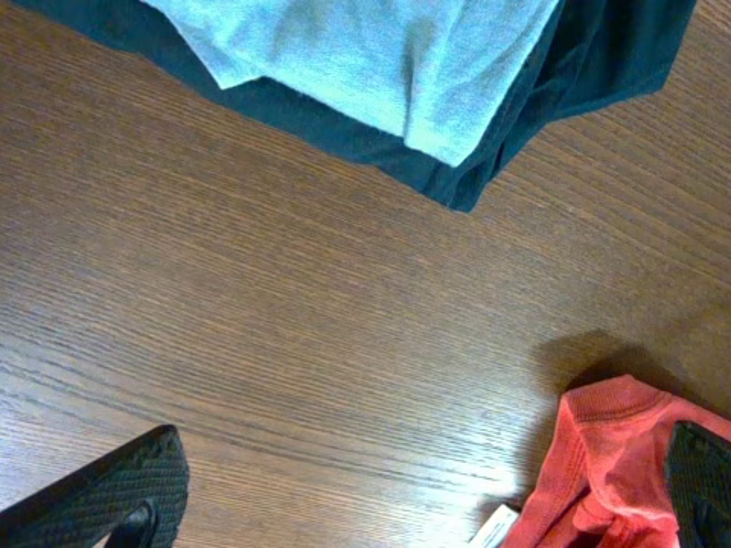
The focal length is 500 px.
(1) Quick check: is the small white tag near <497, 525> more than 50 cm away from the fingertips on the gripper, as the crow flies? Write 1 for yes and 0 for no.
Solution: 0
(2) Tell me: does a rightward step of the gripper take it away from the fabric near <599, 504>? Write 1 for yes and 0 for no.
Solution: 0
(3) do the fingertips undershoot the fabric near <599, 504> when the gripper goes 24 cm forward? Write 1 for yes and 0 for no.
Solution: 0
